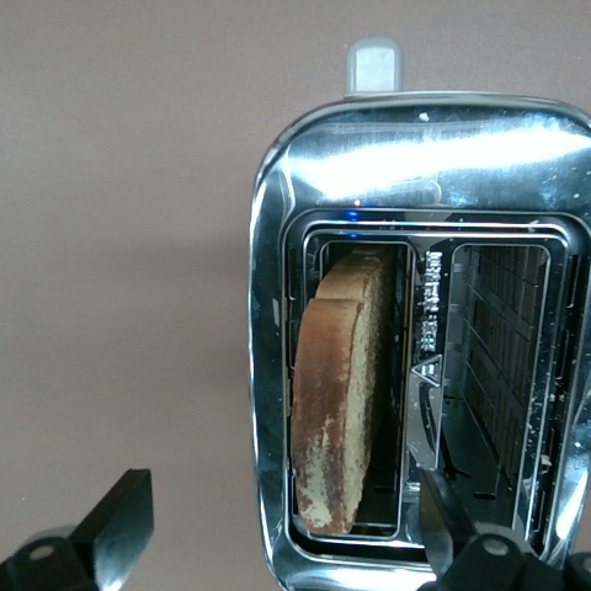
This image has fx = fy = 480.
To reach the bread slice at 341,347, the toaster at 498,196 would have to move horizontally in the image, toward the left.
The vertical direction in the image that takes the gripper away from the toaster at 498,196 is down.
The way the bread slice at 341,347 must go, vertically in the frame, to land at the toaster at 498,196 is up.
